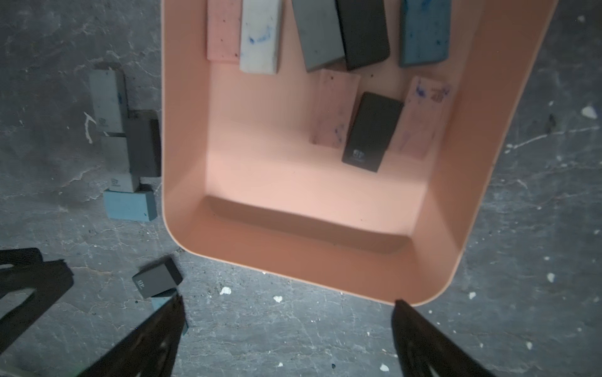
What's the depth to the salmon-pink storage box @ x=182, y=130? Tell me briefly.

Roughly 145 millimeters from the viewpoint.

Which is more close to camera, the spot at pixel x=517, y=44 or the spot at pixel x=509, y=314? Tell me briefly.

The spot at pixel x=517, y=44 is in front.

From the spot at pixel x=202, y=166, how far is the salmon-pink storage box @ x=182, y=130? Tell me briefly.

Estimated: 33 millimeters.

